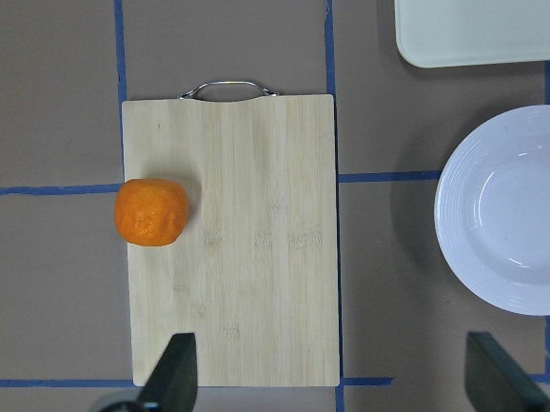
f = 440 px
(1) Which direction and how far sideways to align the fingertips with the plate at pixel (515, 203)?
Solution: 23.4cm to the right
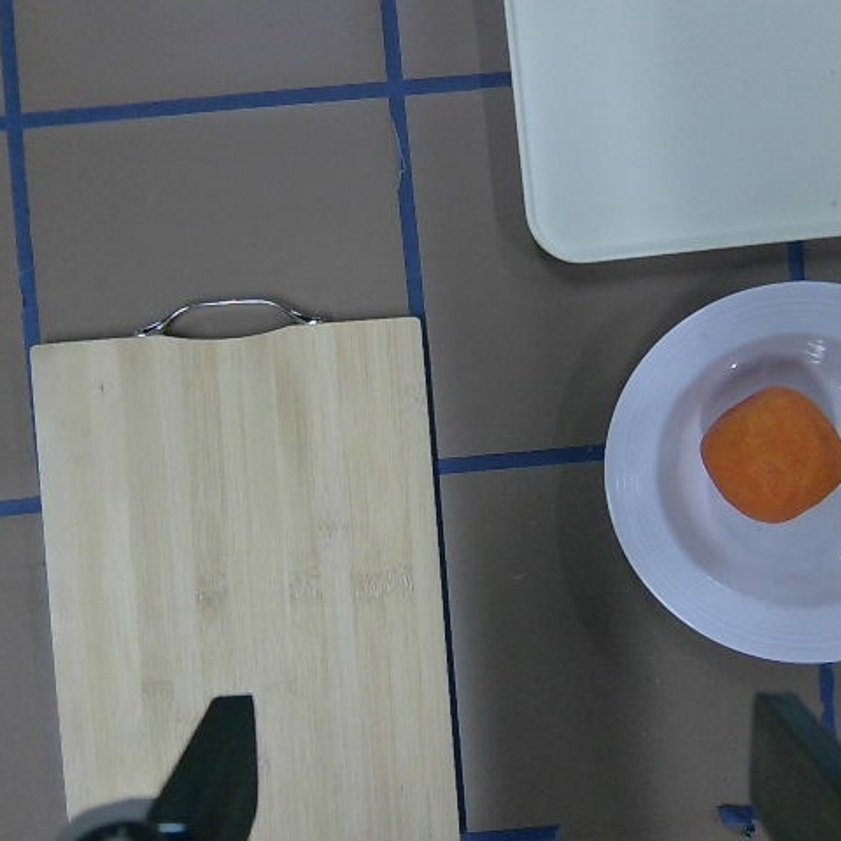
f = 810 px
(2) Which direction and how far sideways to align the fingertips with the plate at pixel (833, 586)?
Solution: 23.3cm to the right
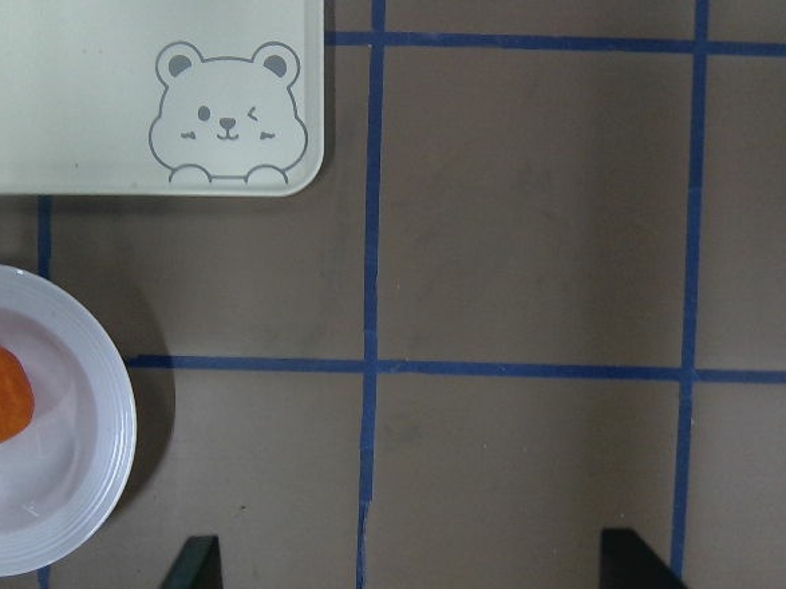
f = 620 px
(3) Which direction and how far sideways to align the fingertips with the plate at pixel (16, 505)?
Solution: 26.7cm to the left
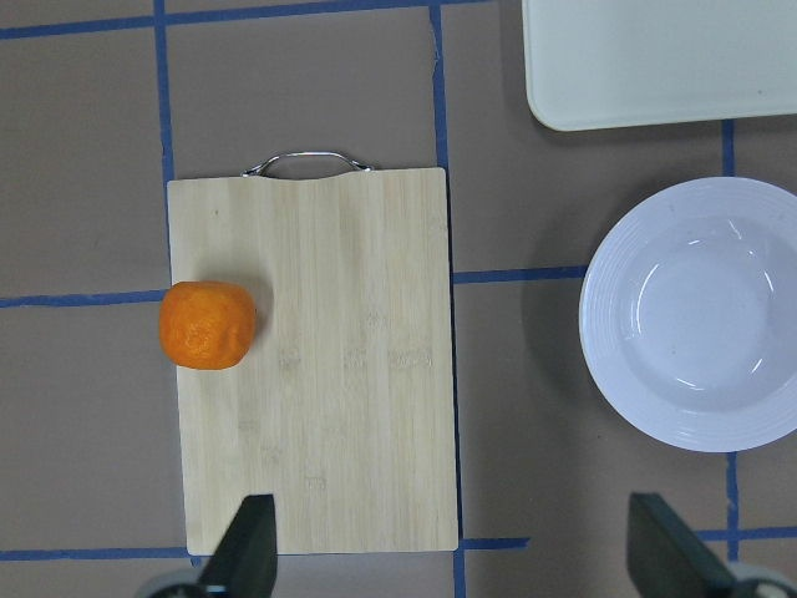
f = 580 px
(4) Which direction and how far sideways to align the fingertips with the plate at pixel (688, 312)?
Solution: 22.9cm to the right
